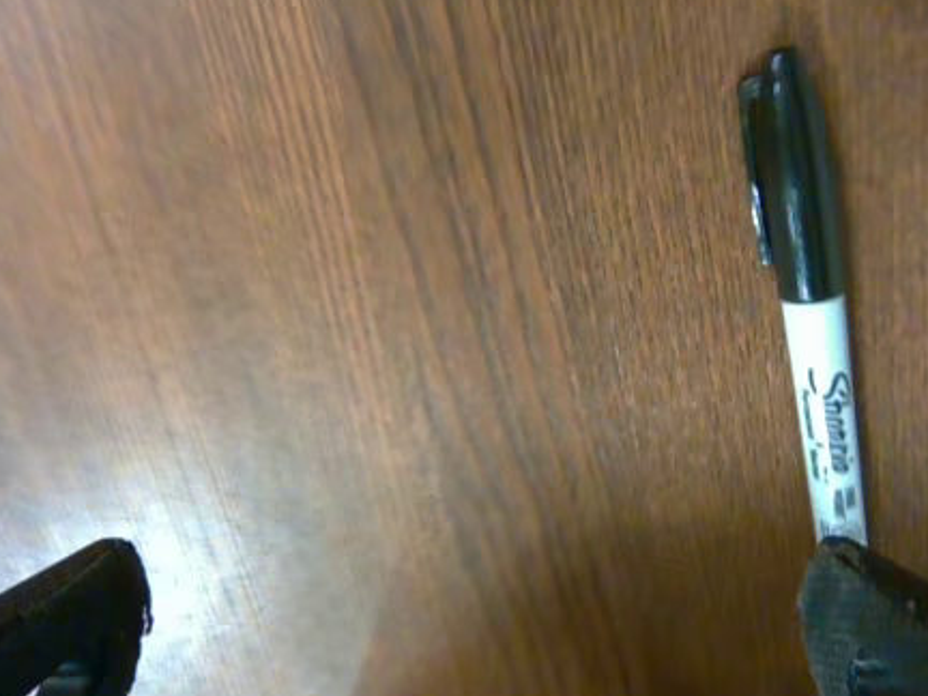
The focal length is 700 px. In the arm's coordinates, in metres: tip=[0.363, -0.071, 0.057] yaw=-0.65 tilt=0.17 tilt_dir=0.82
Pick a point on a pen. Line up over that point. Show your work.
Pen: pixel (778, 110)
Going straight down, the gripper lands at: (474, 385)
Offset right in the image ≈ 0.061 m
Offset up in the image ≈ 0.062 m
Image right, in the arm's axes = (cos(yaw), sin(yaw)) = (cos(-0.65), sin(-0.65)) = (0.796, -0.605)
Image up, in the arm's axes = (-sin(yaw), cos(yaw)) = (0.605, 0.796)
Move = offset right × image right + offset up × image up = 0.061 × (0.796, -0.605) + 0.062 × (0.605, 0.796) = (0.086, 0.012) m
Target = tip + move = (0.363, -0.071) + (0.086, 0.012) = (0.449, -0.059) m
Distance to move = √(0.086² + 0.012²) = 0.087 m
Lined up before the move (within 0.02 m)? 0.087 ≥ 0.02, so no
